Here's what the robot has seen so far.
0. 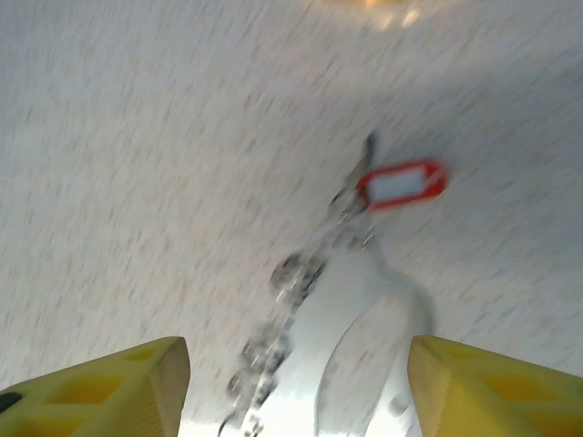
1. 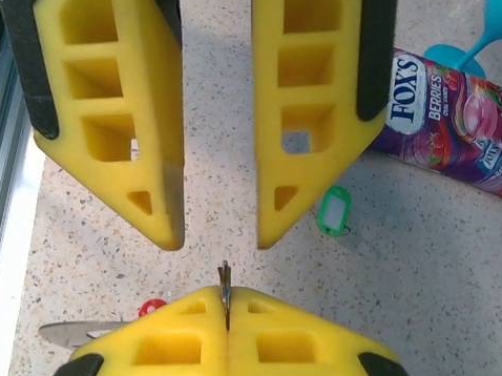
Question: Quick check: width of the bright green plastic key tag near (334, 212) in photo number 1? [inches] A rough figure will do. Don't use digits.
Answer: One inch.

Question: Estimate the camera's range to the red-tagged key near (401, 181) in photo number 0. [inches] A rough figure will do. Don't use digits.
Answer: Eight inches.

